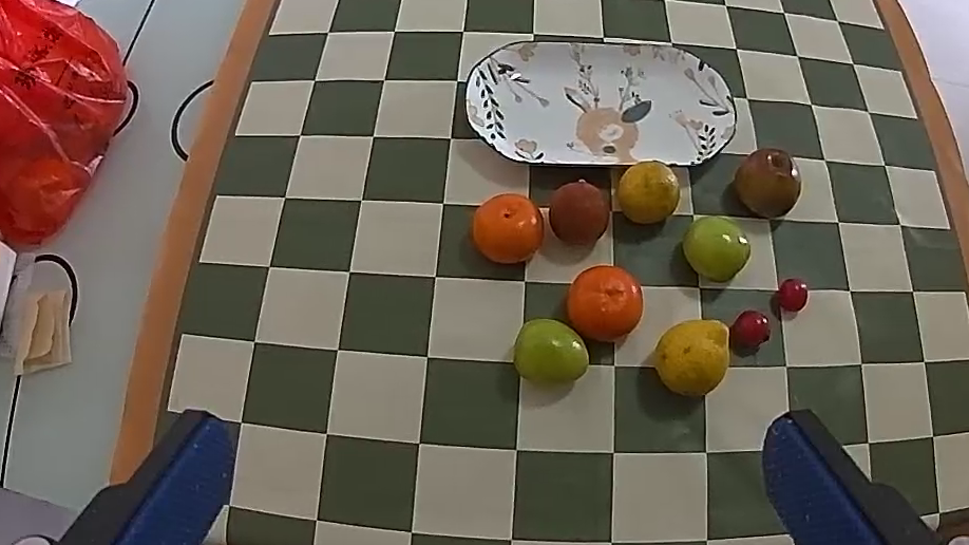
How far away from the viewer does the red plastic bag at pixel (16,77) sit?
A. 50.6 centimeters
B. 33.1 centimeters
A
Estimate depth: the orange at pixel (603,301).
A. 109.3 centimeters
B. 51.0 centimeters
B
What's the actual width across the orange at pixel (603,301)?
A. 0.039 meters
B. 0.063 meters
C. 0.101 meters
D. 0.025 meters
B
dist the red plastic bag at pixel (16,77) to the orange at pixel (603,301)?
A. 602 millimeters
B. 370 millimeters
A
